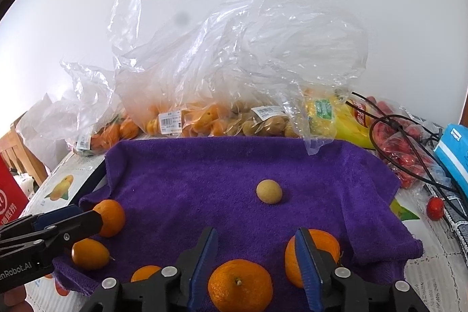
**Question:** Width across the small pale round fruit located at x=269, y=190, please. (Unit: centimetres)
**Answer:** 2.6 cm.

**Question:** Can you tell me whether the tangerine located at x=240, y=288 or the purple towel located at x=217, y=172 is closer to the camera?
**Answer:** The tangerine.

